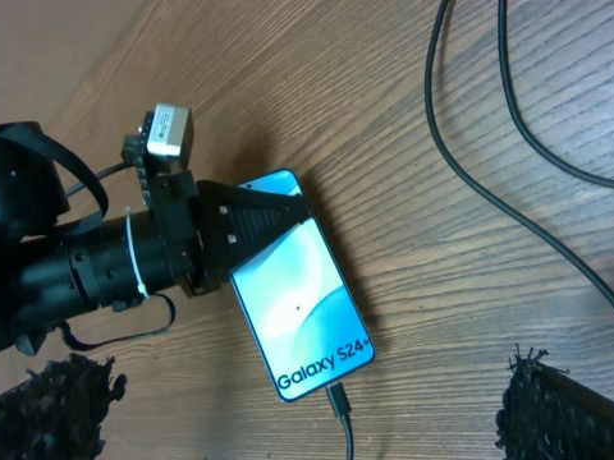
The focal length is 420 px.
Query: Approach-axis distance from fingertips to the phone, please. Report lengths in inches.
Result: 6.5 inches.
